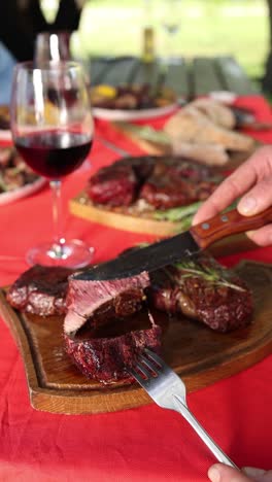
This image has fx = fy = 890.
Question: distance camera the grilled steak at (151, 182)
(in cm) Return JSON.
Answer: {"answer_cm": 119.6}

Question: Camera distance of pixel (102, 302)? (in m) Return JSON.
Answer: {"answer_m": 0.868}

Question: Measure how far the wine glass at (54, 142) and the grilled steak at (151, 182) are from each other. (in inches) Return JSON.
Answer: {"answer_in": 8.1}

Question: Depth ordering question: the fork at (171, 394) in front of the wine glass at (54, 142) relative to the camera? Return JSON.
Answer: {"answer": true}

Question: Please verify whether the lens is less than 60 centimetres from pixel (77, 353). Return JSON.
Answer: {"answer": false}

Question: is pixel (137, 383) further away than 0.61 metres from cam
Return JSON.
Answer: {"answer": true}

